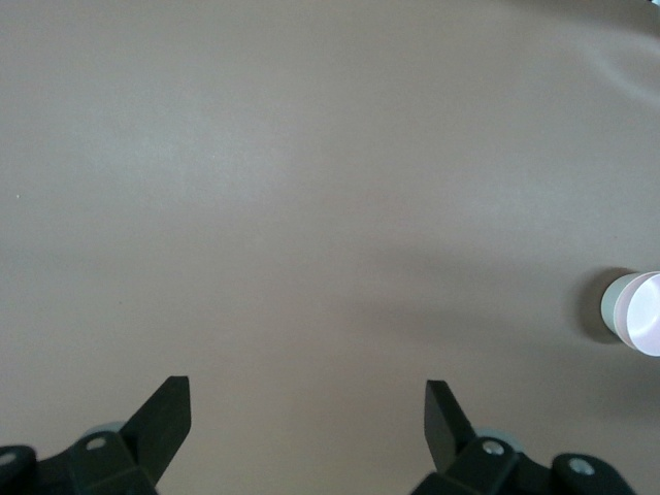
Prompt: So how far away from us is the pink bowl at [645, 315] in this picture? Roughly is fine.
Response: About 22 in from the camera.

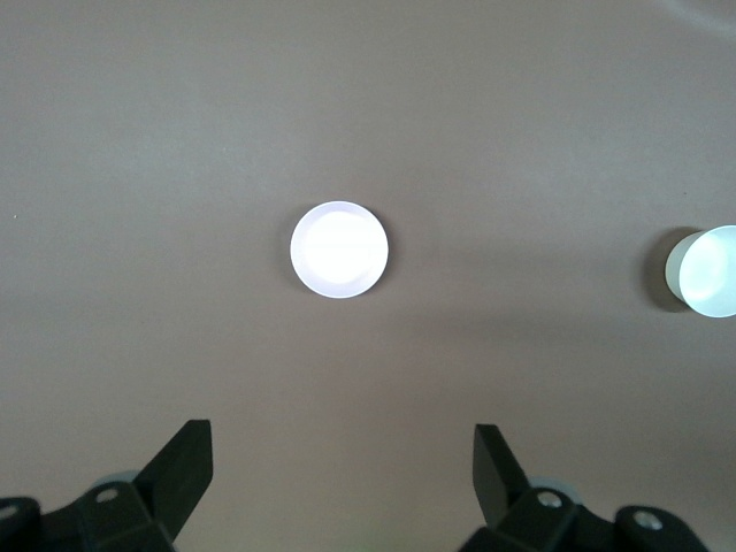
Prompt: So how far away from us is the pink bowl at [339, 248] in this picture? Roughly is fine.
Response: About 23 in from the camera.

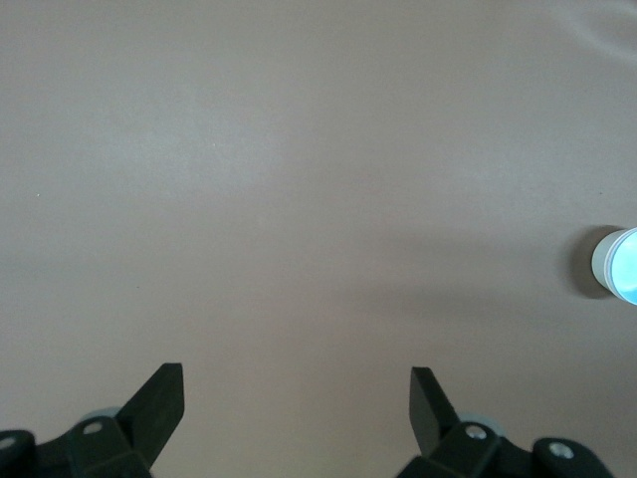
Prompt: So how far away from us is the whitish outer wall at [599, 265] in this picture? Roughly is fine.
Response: About 23 in from the camera.

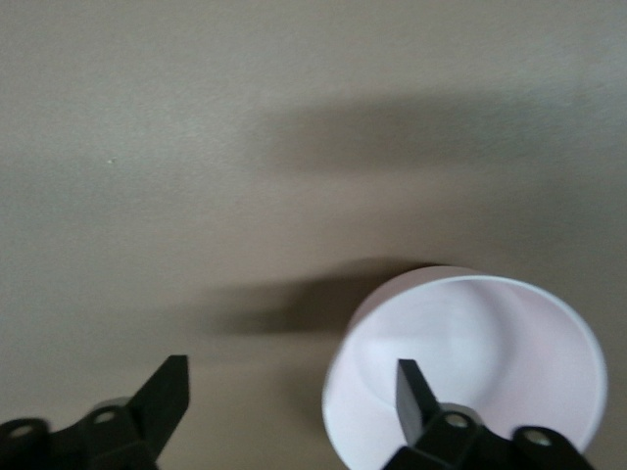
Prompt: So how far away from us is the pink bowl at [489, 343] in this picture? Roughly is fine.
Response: About 8 in from the camera.

